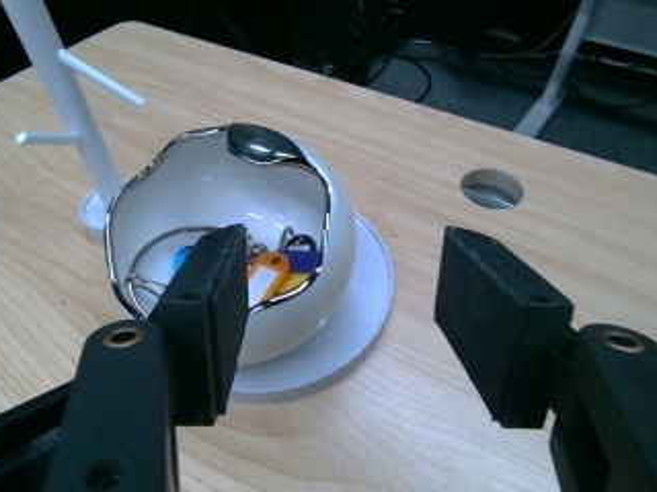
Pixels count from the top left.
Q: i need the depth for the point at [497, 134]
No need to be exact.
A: 42 cm
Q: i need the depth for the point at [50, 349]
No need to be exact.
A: 28 cm
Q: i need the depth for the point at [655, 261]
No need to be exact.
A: 32 cm
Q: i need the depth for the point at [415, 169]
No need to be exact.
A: 39 cm
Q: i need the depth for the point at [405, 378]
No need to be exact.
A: 27 cm
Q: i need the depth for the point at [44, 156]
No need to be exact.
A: 41 cm
